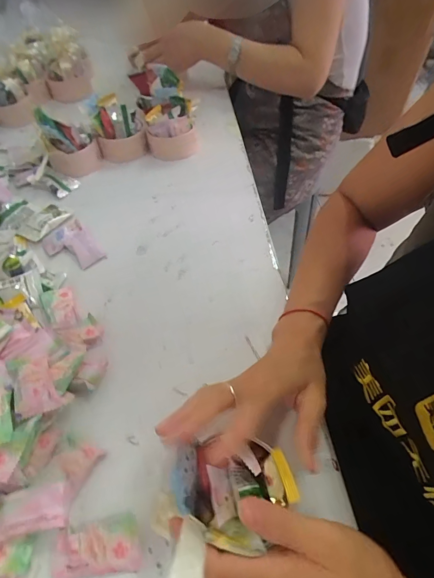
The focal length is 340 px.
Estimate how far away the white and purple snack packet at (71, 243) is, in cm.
46.3
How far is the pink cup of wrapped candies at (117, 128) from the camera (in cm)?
56.8
